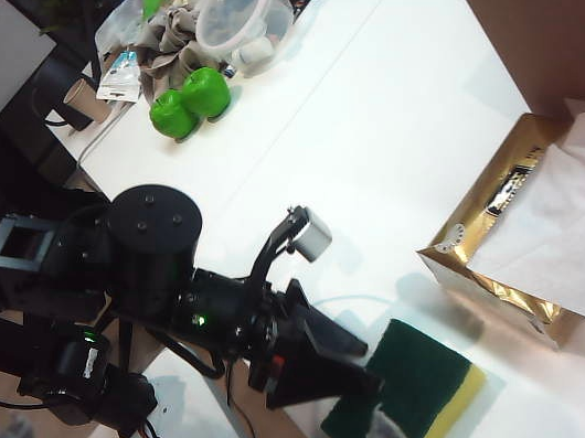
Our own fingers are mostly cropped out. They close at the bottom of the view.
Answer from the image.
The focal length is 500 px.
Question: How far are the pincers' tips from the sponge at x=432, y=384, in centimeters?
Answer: 29

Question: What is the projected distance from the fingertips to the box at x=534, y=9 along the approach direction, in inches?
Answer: 10

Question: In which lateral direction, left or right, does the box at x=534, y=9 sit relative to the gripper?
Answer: right

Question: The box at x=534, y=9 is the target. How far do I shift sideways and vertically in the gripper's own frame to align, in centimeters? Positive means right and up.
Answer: [17, 4]

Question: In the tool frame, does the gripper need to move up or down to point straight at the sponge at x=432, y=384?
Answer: down

